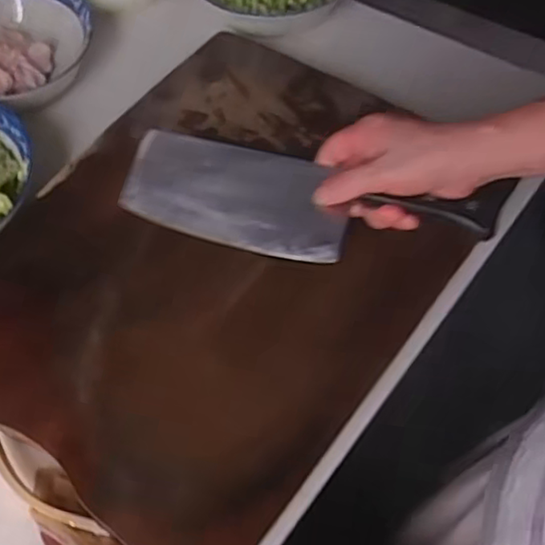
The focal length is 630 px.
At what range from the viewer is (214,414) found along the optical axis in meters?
0.443

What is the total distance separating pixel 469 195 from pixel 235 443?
0.248 meters

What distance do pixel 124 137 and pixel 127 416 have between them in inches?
10.36

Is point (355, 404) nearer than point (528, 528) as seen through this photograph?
No

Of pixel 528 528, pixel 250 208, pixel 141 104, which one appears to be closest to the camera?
pixel 528 528

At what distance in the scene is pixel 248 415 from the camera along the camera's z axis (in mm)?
445

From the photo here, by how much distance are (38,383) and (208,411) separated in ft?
0.419

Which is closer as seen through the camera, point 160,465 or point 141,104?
point 160,465

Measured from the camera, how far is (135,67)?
0.711m

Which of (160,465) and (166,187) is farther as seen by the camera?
(166,187)

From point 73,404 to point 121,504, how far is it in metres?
0.081

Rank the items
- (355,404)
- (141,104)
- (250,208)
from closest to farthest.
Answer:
(355,404) < (250,208) < (141,104)

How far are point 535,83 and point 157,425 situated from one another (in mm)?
546

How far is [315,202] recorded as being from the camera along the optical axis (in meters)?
0.513

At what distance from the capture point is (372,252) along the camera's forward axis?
1.657 ft

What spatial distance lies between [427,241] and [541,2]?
1.419m

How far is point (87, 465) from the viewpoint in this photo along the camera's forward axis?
410mm

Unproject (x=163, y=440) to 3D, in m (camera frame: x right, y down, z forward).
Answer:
(-0.077, 0.118, 0.426)

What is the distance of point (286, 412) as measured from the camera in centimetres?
44.8

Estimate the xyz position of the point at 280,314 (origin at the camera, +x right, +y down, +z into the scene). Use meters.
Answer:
(0.004, 0.033, 0.487)

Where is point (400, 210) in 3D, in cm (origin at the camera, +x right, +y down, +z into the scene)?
(9.2, -4.3, 51.1)

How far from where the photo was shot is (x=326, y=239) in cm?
50.0

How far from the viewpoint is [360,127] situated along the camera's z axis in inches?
19.77
